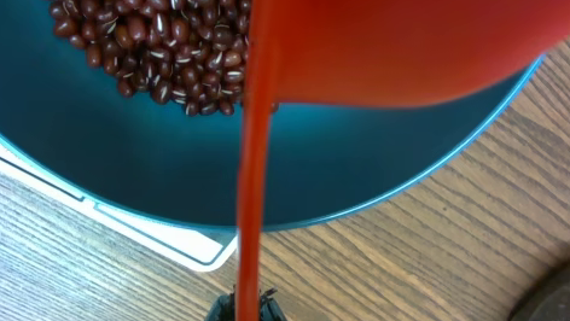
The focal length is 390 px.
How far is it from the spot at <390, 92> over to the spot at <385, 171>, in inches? 0.9 in
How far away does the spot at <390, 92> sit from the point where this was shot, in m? 0.118 m
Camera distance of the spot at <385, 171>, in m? 0.115 m
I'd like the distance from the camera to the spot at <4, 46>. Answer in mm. 102 mm
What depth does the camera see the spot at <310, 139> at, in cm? 13.6 cm
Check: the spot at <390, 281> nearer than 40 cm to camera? yes
